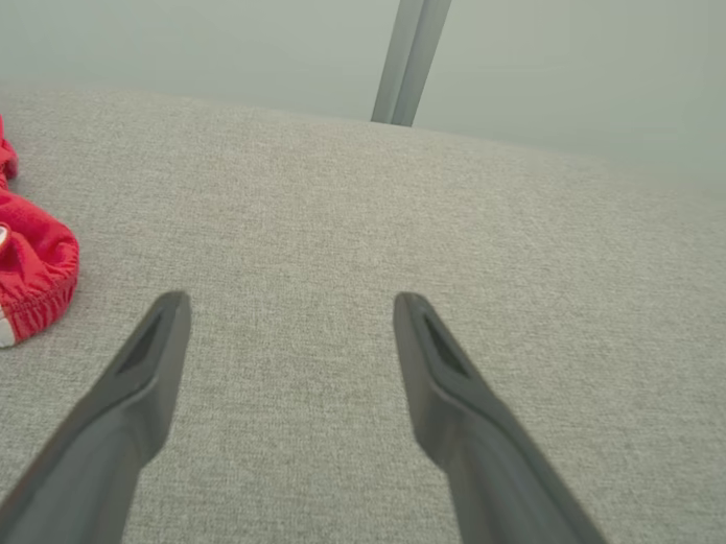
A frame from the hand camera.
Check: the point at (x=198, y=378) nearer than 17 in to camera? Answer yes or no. yes
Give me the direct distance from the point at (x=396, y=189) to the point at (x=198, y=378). 8.0 in
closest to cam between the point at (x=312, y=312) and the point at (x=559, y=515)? the point at (x=559, y=515)
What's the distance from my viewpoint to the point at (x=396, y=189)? 13.7 in
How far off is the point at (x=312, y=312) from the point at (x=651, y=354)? 6.7 in
